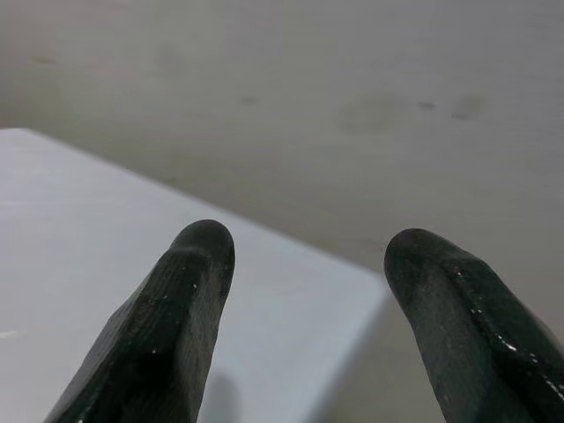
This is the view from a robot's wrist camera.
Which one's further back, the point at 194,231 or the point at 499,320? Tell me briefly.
The point at 194,231 is further away.
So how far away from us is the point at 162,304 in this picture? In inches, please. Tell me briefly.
2.4 inches from the camera.
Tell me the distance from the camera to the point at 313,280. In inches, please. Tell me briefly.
The camera is 13.6 inches from the point at 313,280.
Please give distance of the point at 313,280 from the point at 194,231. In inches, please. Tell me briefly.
Roughly 10.5 inches.
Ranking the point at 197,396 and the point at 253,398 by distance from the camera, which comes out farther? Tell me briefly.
Farther: the point at 253,398
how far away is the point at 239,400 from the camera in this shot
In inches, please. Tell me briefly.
9.0 inches.
